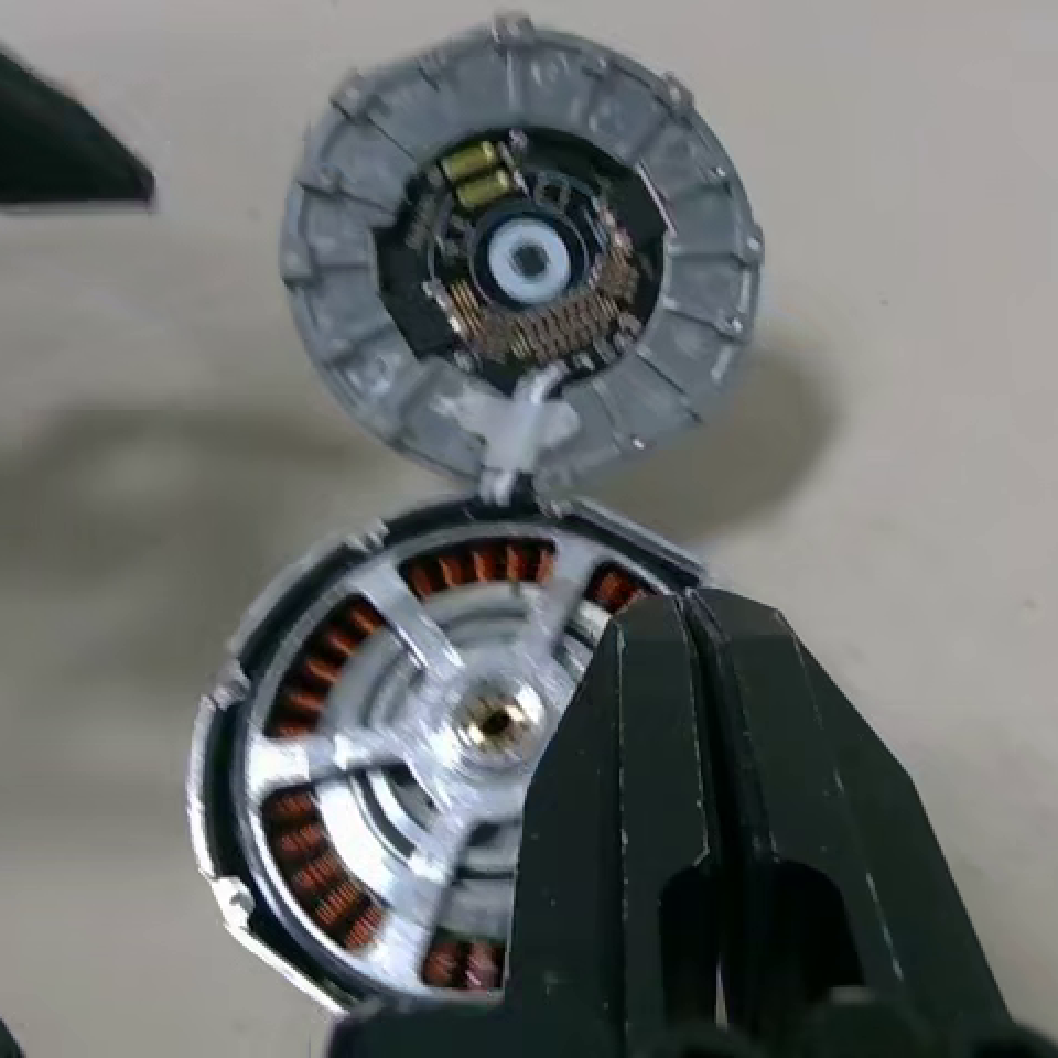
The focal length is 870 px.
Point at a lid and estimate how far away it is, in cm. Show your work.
Location: (521, 247)
Endpoints: (309, 351), (729, 157)
Span in the image = √((729 - 309)² + (351 - 157)²) = 463 px
Actual span ≈ 9.3 cm
Distance = focal length · actual span / span in the image = 870 · 9.3 / 463 = 17.5 cm
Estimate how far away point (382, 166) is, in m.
0.166
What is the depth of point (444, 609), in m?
0.149
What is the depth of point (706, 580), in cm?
14.4
